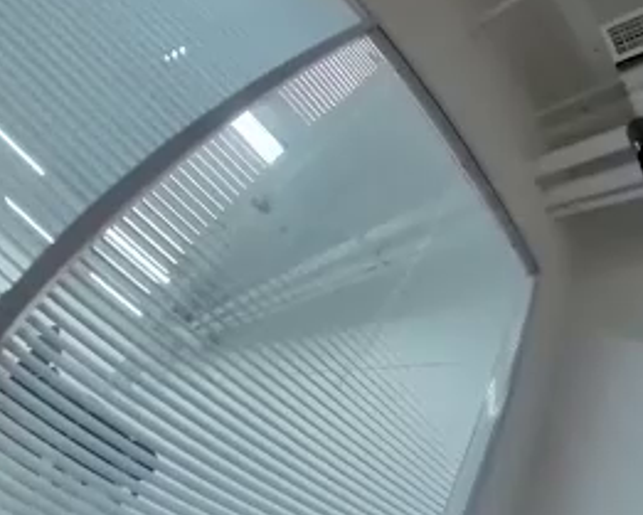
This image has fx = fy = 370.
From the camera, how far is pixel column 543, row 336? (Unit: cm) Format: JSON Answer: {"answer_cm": 111.9}
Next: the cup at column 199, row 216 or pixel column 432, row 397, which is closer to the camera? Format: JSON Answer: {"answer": null}
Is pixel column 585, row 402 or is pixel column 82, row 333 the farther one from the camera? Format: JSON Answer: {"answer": "pixel column 585, row 402"}
